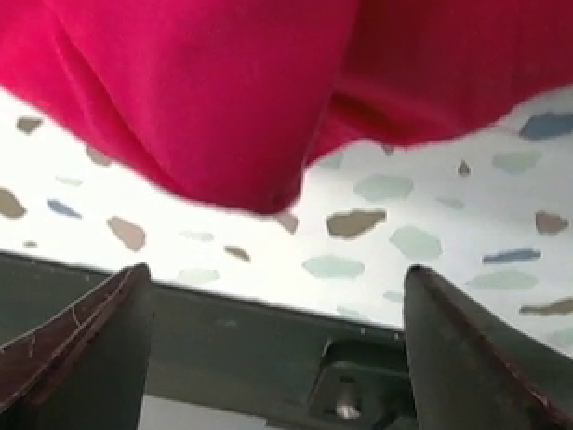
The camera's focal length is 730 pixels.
Input: Can you tell how far the surface at (30, 153) is from the camera?
1: 143 mm 2: 204 mm
Output: 2
Input: The surface at (373, 179) — depth?
1: 125 mm 2: 188 mm
Output: 2
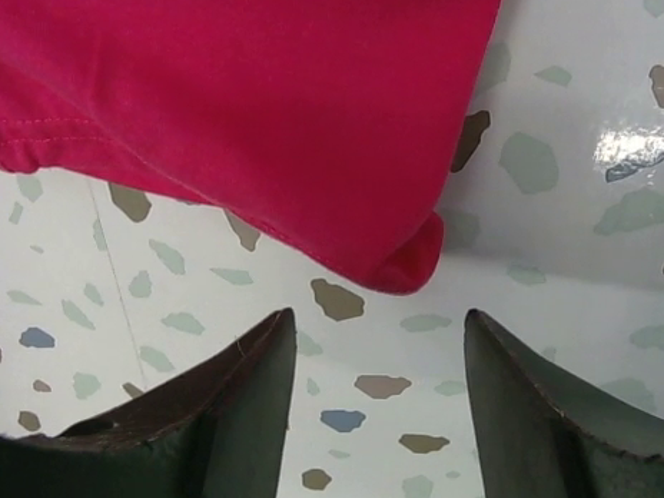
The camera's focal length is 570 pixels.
Input: Can you tell how far the surface at (462, 385) is from the camera?
1: 192 mm 2: 118 mm
Output: 1
Input: The surface at (584, 93) — depth?
1: 25 mm 2: 134 mm 3: 43 mm 4: 76 mm
Output: 2
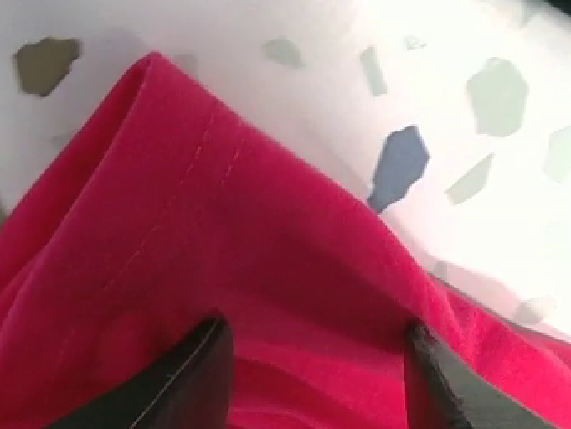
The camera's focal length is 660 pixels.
Input: Can you tell how far the surface at (342, 332) is from the camera?
1: 88 mm 2: 32 mm 3: 148 mm 4: 53 mm
Output: 3
Input: The surface at (524, 178) — depth?
1: 156 mm 2: 80 mm
Output: 1
